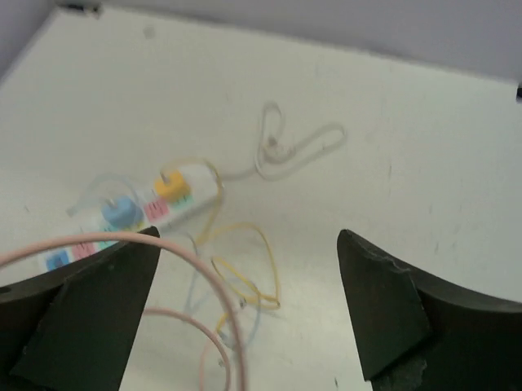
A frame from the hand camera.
**L/R offset to the yellow plug near (173,186) from the tips?
A: left: 0.13m
B: right: 0.13m**
A

**What's the sideways correction so the jaws line up with the white power strip near (181,209)?
A: right: 0.12m
B: left: 0.12m**
B

**How far ahead of the fingertips, in the direction they point, is the yellow plug near (173,186)?
A: 0.38m
B: 0.25m**
B

**what is distance of the white power strip near (181,209) to the camera
A: 0.78m
B: 0.51m**
B

